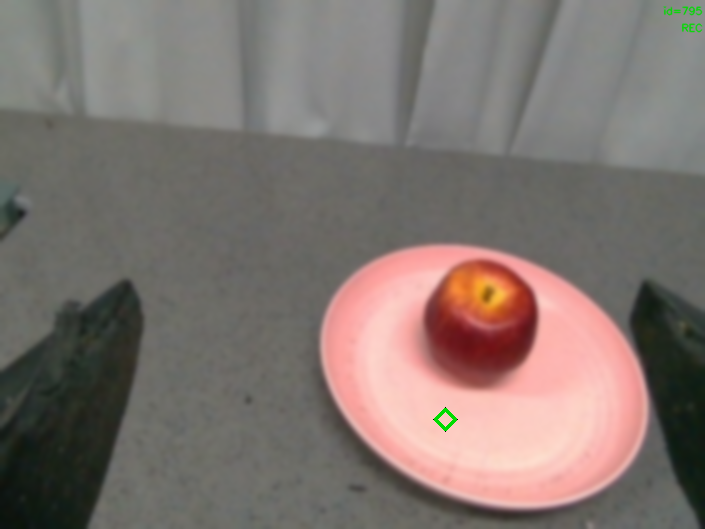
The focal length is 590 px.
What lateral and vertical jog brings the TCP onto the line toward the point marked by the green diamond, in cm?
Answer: Move 7.2 centimetres to the right and 26.7 centimetres down.
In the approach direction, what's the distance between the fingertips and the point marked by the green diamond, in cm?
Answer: I'd say 19.1 centimetres.
